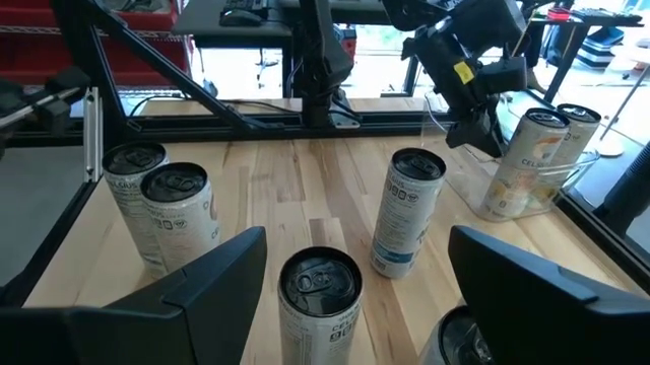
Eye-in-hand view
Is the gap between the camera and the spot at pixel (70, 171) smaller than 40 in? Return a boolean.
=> true
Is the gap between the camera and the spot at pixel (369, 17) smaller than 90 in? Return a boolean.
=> true
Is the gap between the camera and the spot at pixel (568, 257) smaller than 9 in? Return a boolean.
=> false
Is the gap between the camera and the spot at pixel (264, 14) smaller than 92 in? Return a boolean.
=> true
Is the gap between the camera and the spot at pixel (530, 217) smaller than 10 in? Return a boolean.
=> false
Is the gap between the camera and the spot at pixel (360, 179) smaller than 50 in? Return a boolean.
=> true
